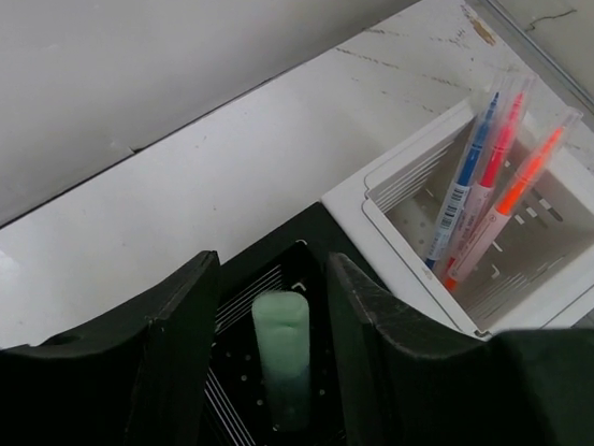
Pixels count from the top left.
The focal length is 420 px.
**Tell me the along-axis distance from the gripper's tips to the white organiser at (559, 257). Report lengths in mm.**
Along the gripper's pointing direction, the white organiser at (559, 257) lies ahead of the fingertips by 24 mm.

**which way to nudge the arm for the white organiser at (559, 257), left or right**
To center on the white organiser at (559, 257), the arm must translate right.

